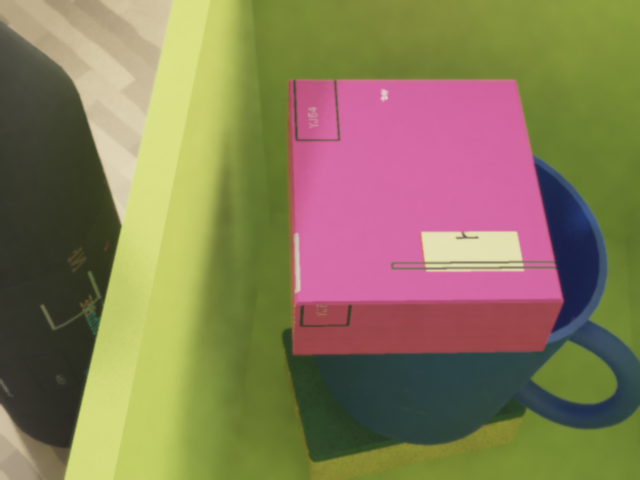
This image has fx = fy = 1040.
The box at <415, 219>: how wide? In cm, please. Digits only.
7.8
